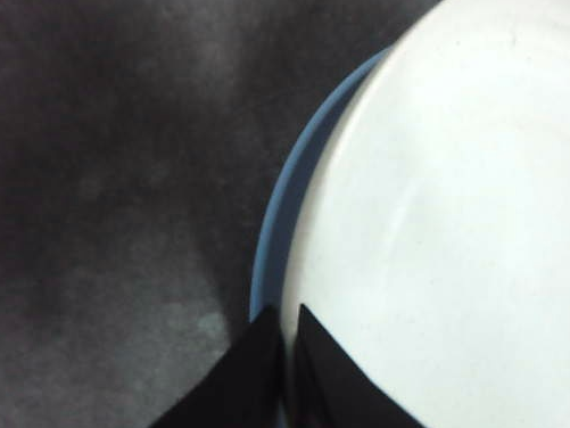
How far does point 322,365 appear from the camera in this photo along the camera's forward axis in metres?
0.093

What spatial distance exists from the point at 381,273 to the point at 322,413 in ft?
0.225

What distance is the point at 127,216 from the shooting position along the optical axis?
161 mm

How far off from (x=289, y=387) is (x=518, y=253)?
10.6cm

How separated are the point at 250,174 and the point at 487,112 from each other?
79mm

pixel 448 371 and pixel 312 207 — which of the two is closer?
pixel 312 207

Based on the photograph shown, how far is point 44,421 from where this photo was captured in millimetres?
150

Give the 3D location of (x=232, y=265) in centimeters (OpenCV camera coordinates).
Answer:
(-1.7, 1.7, 17.3)

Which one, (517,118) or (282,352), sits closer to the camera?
(282,352)

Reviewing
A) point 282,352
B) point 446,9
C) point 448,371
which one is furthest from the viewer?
point 448,371

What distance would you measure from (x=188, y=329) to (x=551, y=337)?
0.127m

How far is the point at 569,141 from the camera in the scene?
184 millimetres

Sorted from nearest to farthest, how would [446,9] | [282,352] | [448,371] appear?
[282,352], [446,9], [448,371]

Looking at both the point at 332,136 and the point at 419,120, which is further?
the point at 419,120

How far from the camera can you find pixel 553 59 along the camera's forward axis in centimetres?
17.1

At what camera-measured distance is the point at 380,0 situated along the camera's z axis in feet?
0.656

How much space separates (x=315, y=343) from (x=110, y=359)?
0.082 metres

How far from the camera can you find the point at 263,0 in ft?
0.593

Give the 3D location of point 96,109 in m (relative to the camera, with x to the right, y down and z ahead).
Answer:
(-0.058, -0.032, 0.159)

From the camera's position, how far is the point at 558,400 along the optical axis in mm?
191

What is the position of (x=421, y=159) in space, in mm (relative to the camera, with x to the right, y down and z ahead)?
(39, -16, 149)

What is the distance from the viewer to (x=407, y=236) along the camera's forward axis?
14.9cm

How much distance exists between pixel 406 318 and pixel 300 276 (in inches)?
1.95
